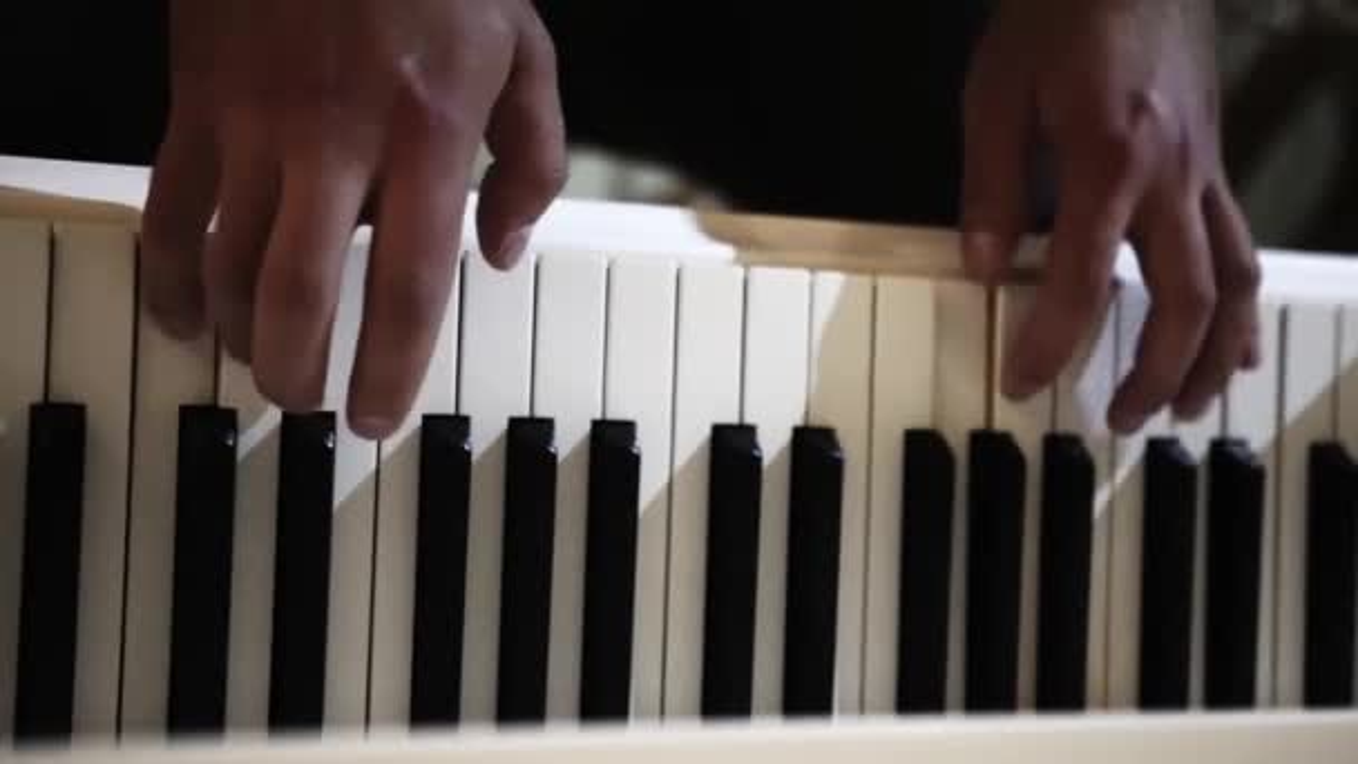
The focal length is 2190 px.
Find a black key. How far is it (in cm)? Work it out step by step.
Pixel: (50, 575)
Edges: (41, 740), (59, 405)
Apparent span = sqrt((59 - 41)**2 + (740 - 405)**2) = 335 px
True span ~ 9.3 cm
Distance = focal length * true span / apparent span = 2190 * 9.3 / 335 = 60.8 cm
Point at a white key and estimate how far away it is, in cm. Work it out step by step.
Pixel: (106, 441)
Edges: (92, 226), (101, 736)
Apparent span = sqrt((101 - 92)**2 + (736 - 226)**2) = 510 px
True span ~ 14.4 cm
Distance = focal length * true span / apparent span = 2190 * 14.4 / 510 = 61.8 cm
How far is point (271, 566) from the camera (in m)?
0.628
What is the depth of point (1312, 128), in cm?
82.5
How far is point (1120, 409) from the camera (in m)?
0.707
